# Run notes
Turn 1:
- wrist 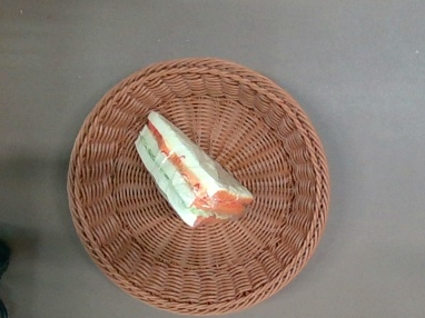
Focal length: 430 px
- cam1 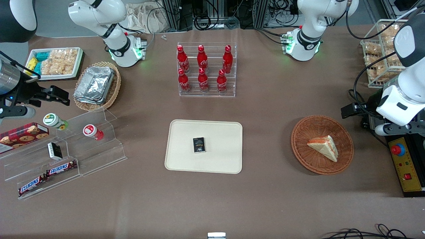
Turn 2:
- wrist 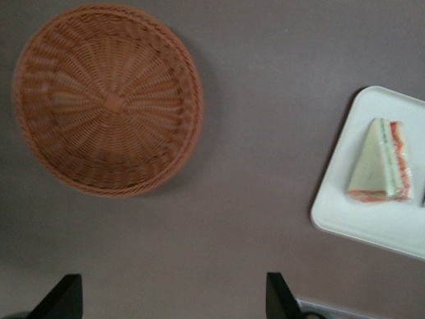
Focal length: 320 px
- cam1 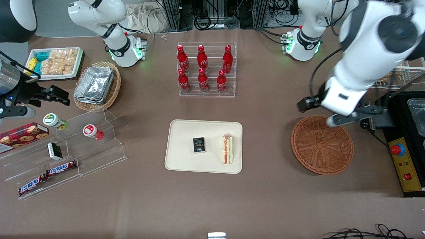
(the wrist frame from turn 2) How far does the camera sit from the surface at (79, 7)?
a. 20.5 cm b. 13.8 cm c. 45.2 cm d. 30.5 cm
c. 45.2 cm
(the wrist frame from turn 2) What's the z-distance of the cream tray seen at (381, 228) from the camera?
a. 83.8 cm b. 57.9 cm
b. 57.9 cm
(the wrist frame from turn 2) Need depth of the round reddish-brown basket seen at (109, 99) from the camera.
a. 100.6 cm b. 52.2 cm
b. 52.2 cm
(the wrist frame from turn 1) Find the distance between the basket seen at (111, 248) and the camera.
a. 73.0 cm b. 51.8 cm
b. 51.8 cm
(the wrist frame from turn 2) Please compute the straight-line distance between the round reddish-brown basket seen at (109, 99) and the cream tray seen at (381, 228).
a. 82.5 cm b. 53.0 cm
b. 53.0 cm
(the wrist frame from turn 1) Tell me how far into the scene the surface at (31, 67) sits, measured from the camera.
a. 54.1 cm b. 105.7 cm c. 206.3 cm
a. 54.1 cm
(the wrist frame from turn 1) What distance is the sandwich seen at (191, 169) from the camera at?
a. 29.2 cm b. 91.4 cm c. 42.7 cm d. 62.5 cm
c. 42.7 cm
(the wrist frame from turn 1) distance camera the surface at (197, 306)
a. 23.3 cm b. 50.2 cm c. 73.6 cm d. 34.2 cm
b. 50.2 cm
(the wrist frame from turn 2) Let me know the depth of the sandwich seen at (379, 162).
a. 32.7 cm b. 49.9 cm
b. 49.9 cm
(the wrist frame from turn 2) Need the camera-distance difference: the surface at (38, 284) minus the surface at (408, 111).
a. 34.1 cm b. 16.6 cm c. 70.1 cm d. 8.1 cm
d. 8.1 cm
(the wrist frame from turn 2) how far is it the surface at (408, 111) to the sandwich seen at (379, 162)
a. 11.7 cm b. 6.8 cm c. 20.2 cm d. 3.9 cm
a. 11.7 cm
